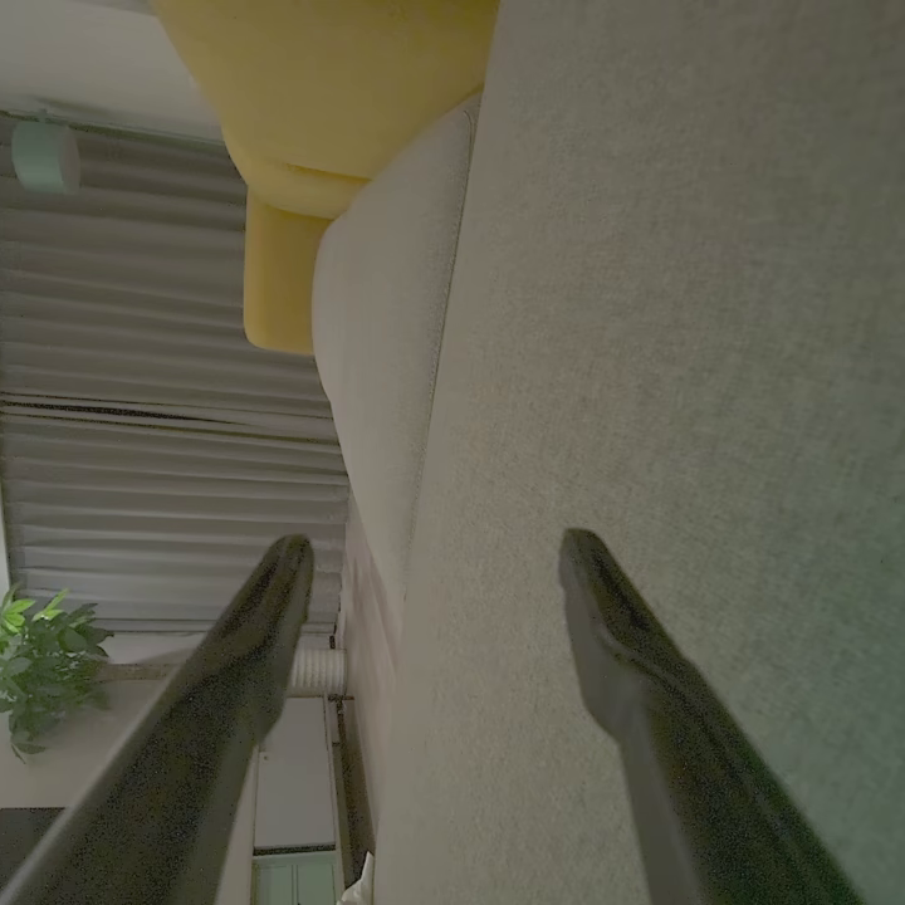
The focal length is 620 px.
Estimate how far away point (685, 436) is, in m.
0.157
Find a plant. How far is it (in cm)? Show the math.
Pixel: (39, 658)
Edges: (0, 609), (69, 714)
Span in pixels = sqrt((69 - 0)^2 + (714 - 609)^2) = 126 px
Real span: about 68.3 cm
Distance = focal length * real span / span in pixels = 620 * 68.3 / 126 = 336.1 cm
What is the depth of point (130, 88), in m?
2.204
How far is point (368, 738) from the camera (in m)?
2.747
